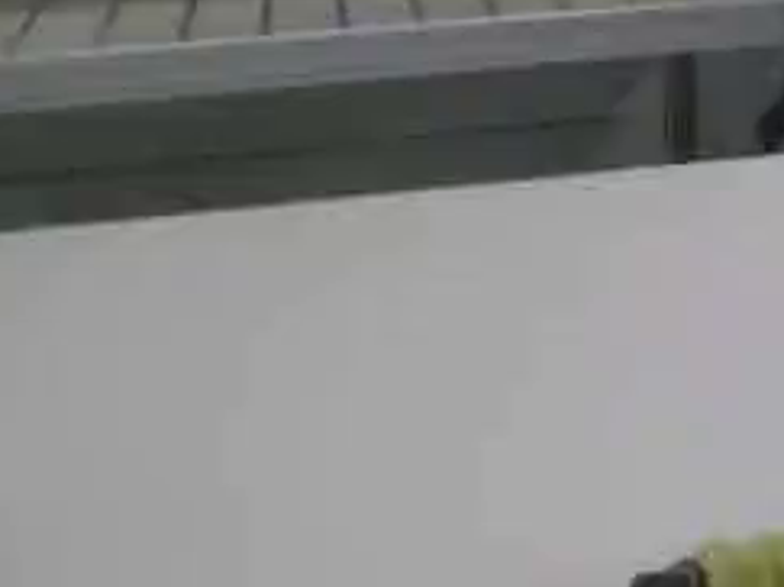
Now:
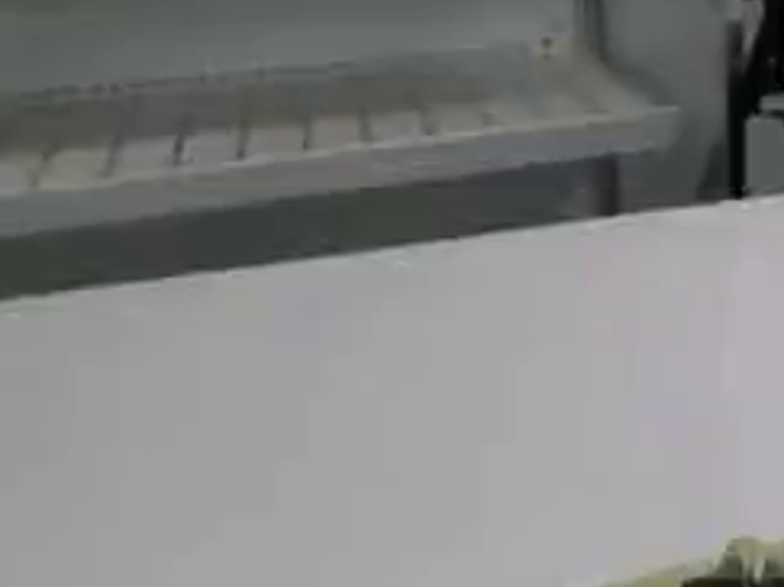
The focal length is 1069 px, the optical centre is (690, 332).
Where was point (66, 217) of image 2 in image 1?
[50, 95]
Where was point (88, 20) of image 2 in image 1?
out of view
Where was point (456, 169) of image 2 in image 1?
[521, 58]
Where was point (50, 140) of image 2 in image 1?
out of view
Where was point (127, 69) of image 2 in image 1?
out of view
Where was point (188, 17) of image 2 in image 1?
out of view
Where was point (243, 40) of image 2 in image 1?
out of view
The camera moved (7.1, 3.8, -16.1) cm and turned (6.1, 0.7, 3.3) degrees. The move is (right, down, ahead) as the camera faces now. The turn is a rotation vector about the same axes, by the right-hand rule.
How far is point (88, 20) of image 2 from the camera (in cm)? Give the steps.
In image 1: out of view, so can't triangulate
Estimated depth ≈ 120.7 cm
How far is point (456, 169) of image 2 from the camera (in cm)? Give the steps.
In image 1: (521, 58)
Lens distortion: small
Without the rotation = (521, 58) rotated by (-6.1, -0.7, -3.3) degrees = (499, 186)
Parallax in x = 499 − 456 = 43 px
Pixels from centre = 499 − 690 = -191 px
Depth = (focal length × move right − pixels from centre × move ahead) ÷ parallax = (1069 × 7.1 − (-191) × (-16.1)) ÷ 43 = (7589.9 − 3075.1) ÷ 43 = 4514.8 ÷ 43 = 105.0 cm
